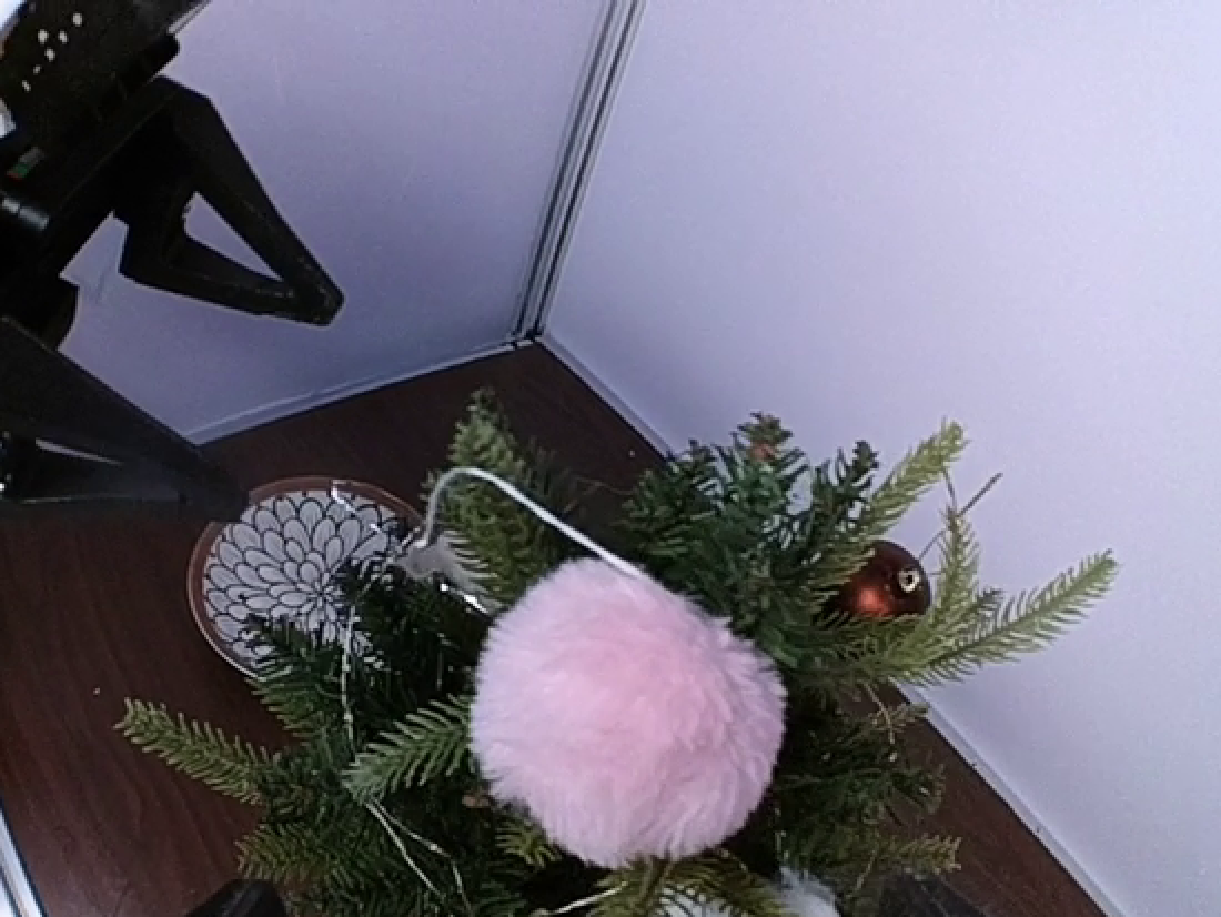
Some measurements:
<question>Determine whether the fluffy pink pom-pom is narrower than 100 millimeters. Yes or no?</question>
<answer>yes</answer>
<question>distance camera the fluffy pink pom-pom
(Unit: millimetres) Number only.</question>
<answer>119</answer>
